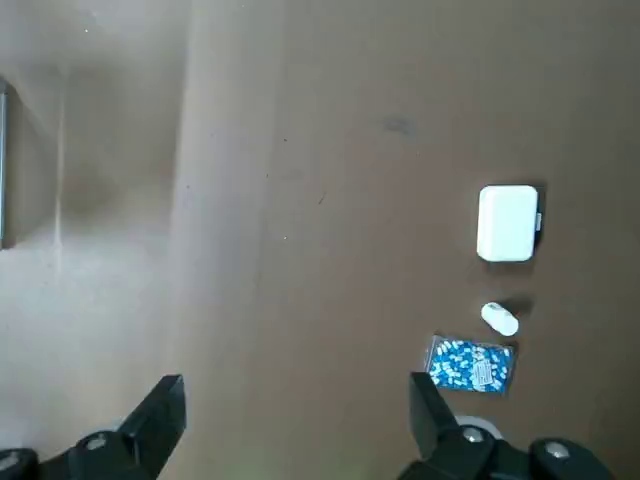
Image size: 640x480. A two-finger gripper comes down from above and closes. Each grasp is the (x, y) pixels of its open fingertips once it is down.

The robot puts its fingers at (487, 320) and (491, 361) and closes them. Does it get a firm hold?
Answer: No

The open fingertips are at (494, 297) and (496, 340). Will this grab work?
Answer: Yes

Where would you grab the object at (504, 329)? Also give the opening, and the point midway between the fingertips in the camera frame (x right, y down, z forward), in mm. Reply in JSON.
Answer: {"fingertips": [[487, 331], [510, 305]], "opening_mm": 52, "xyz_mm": [267, 115, 579]}

